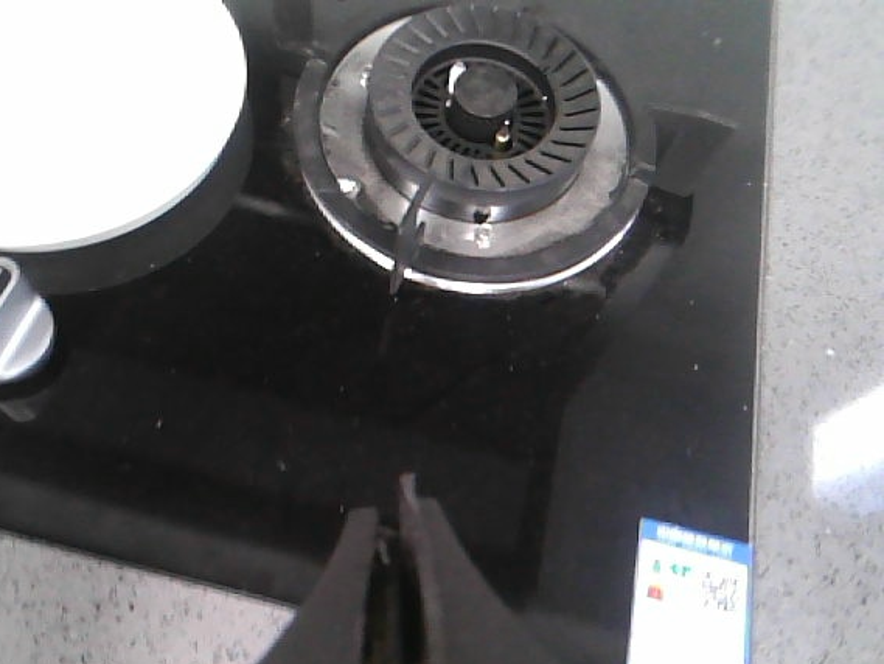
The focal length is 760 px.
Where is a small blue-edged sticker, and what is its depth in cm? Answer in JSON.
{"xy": [693, 611], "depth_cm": 30.1}
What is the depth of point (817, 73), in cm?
44.0
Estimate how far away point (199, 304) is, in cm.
34.2
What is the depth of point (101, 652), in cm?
28.4
